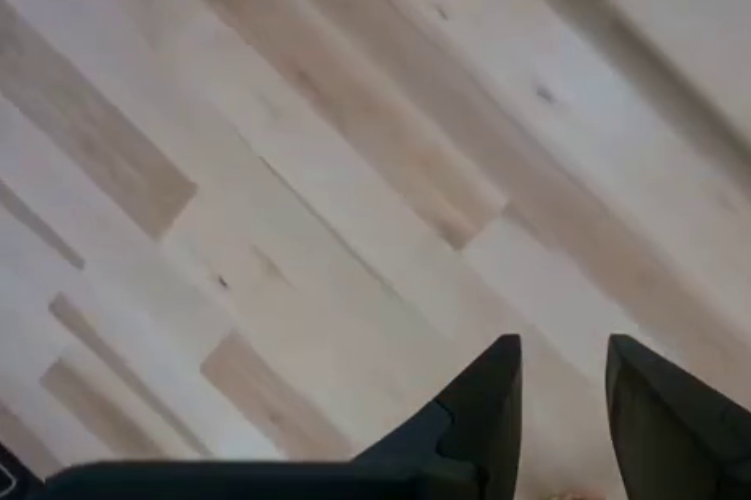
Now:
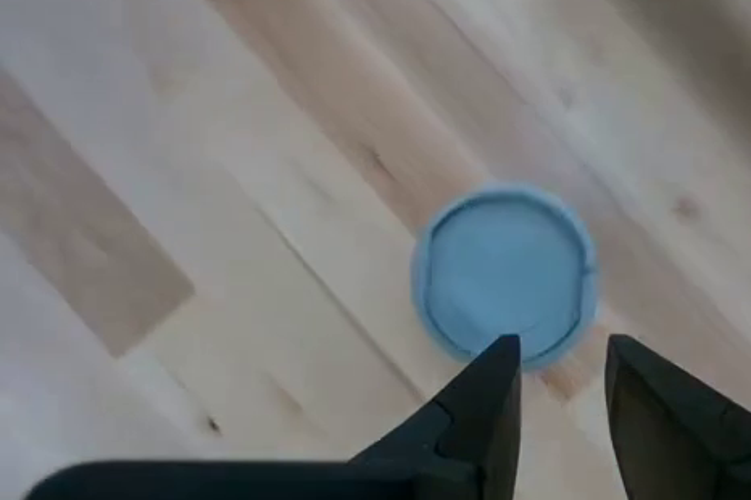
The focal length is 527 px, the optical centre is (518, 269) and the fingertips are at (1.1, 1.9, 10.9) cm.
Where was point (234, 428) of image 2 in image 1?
[237, 285]
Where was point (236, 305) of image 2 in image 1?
[226, 197]
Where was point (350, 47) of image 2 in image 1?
out of view
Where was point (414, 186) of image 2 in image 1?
[337, 95]
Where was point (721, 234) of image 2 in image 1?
[576, 116]
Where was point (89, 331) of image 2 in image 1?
[132, 221]
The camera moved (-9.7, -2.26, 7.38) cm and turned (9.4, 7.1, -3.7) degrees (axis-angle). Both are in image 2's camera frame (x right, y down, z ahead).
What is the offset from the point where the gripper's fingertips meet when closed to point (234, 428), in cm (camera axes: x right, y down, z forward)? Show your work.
Match in image 1: (237, 285)
Lens distortion: small
With the camera's turn undone = (237, 285) rotated by (-9.4, -7.1, 3.7) degrees = (137, 355)
Shift in x = 137 - 234 = -97 px
Pixels from centre = 137 - 518 = -381 px
Depth = (focal length * move right - pixels from centre * move ahead) / shift = (527 * (-9.7) - (-381) * 7.38) / (-97) = (-5111.9 - (-2811.78)) / (-97) = -2300.12 / (-97) = 23.7 cm
Right of the camera = (x - centre x) * depth / focal length = (234 - 518) * 23.7 / 527 = -12.8 cm
Down from the camera = (y - centre y) * depth / focal length = (428 - 269) * 23.7 / 527 = 7.2 cm
Offset = (right, down, depth) - fingertips = (-12.8, 7.2, 23.7) - (1.1, 1.9, 10.9) = (-13.9, 5.3, 12.8) cm
Between the fingers? no
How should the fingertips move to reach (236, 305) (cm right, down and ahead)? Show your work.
Match in image 1: (226, 197)
Lens distortion: small
With the camera's turn undone = (226, 197) rotated by (-9.4, -7.1, 3.7) degrees = (141, 260)
Shift in x = 141 - 236 = -95 px
Pixels from centre = 141 - 518 = -377 px
Depth = (focal length * move right - pixels from centre * move ahead) / shift = (527 * (-9.7) - (-377) * 7.38) / (-95) = (-5111.9 - (-2782.26)) / (-95) = -2329.64 / (-95) = 24.5 cm
Right of the camera: about -13.3 cm
Down from the camera: about 1.7 cm
Offset = (right, down, depth) - fingertips = (-13.3, 1.7, 24.5) - (1.1, 1.9, 10.9) = (-14.4, -0.2, 13.6) cm
Between the fingers? no
